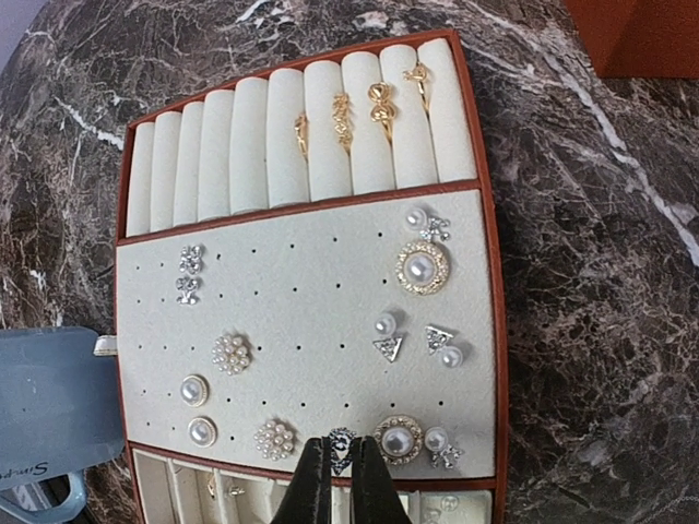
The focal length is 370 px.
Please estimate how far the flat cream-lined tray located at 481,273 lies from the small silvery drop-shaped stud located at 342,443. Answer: 2.4 in
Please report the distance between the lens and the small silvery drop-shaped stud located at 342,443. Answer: 3.7 in
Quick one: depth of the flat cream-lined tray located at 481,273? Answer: 4.0 in
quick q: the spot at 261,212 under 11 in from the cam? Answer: yep
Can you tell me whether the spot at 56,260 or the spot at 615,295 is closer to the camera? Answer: the spot at 615,295
